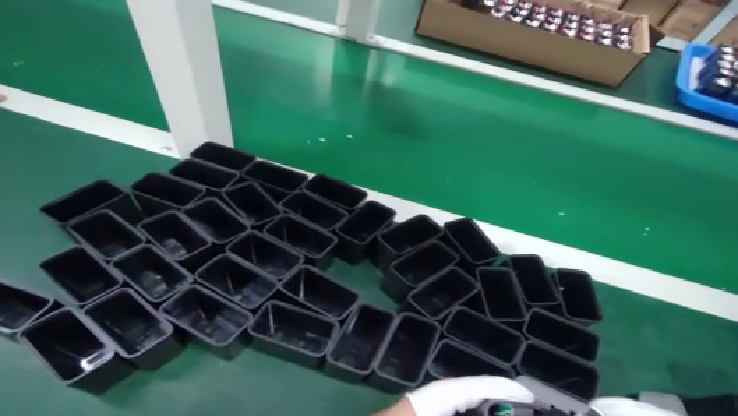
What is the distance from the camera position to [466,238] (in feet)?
1.27

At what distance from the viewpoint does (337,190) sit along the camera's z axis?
16.05 inches

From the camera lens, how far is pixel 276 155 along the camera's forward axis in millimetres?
506

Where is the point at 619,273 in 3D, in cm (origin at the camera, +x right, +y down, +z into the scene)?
(25.2, 8.5, 43.5)

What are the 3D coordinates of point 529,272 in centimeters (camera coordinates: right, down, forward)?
(13.8, 7.1, 37.4)

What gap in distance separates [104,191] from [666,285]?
21.01 inches

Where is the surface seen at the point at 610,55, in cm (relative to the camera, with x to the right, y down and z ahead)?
(42.1, -35.1, 70.7)

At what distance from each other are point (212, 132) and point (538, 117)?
52.0cm

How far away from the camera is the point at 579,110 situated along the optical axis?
2.372ft

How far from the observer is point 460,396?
19.7 cm

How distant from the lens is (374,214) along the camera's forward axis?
392mm

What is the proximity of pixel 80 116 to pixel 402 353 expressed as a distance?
18.50 inches

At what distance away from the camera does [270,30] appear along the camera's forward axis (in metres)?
0.72

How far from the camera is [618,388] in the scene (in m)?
0.36

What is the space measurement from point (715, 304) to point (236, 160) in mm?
506

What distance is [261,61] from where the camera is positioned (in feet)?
2.20
